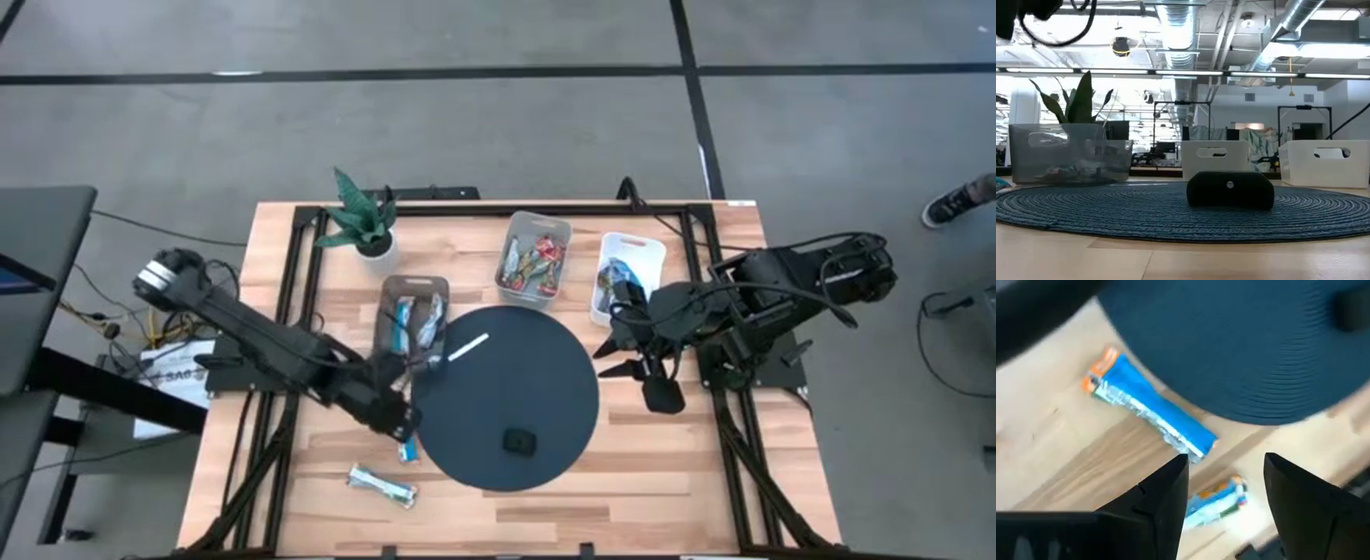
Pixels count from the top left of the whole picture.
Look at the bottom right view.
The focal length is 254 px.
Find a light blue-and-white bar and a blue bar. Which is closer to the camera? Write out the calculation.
Light blue-and-white bar: at (1215, 501), depth ≈ 25.5 cm
Blue bar: at (1149, 412), depth ≈ 20.4 cm
Compare the depths: 20.4 < 25.5
Answer: blue bar
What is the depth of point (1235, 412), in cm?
25.6
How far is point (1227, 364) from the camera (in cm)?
23.9
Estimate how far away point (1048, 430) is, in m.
0.210
